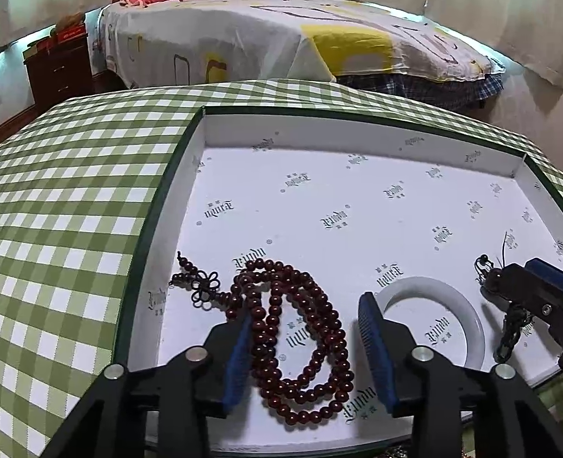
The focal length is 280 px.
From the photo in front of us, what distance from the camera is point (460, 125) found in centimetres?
36.6

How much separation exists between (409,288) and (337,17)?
0.624m

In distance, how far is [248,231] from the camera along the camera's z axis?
0.542 ft

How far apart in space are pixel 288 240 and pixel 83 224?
14.3 centimetres

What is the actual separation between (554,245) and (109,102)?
1.699 feet

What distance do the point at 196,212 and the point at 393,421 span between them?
0.158 metres

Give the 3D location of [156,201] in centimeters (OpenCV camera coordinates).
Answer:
(-6.2, -1.4, 13.1)

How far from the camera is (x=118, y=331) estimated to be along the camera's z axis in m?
0.088

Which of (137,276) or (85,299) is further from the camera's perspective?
(85,299)

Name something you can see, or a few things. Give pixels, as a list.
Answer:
- white bangle (458, 310)
- checked tablecloth (57, 227)
- dark bead necklace (297, 338)

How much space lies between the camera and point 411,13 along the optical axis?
1204 mm

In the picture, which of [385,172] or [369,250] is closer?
[369,250]

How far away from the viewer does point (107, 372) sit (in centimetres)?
6.6

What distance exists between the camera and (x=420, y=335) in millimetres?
126

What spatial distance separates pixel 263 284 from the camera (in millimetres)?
141

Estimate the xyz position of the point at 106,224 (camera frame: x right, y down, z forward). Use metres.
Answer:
(-0.117, -0.003, 0.163)

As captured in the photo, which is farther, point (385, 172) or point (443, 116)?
point (443, 116)

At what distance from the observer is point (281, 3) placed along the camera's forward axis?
66.9cm
